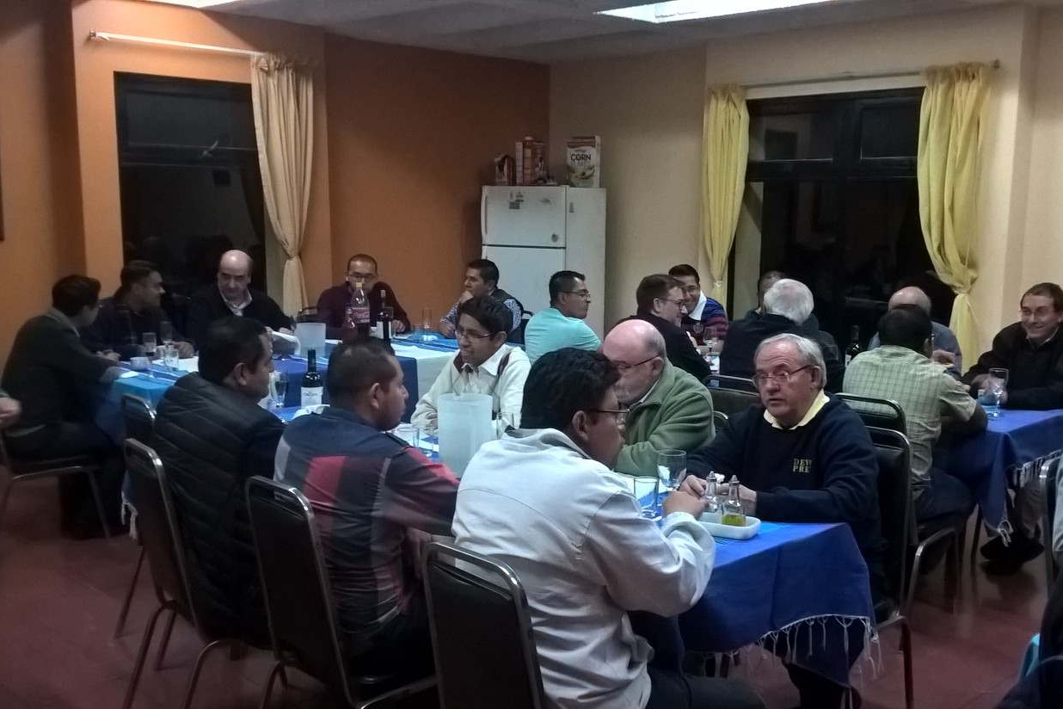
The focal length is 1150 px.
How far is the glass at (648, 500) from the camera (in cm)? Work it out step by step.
Edges: (642, 476), (655, 518)
Real size ≈ 11.5 cm
Size in pixels = sqrt((655 - 642)^2 + (518 - 476)^2) = 44 px
Distance = focal length * real size / size in pixels = 1150 * 11.5 / 44 = 300.6 cm
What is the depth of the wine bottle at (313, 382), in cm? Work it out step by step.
Edges: (312, 349), (312, 406)
Real size ≈ 20.1 cm
Size in pixels = 406 - 349 = 57 px
Distance = focal length * real size / size in pixels = 1150 * 20.1 / 57 = 405.5 cm
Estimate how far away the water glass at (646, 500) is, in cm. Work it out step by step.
Edges: (645, 476), (652, 519)
Real size ≈ 11.2 cm
Size in pixels = sqrt((652 - 645)^2 + (519 - 476)^2) = 44 px
Distance = focal length * real size / size in pixels = 1150 * 11.2 / 44 = 292.7 cm
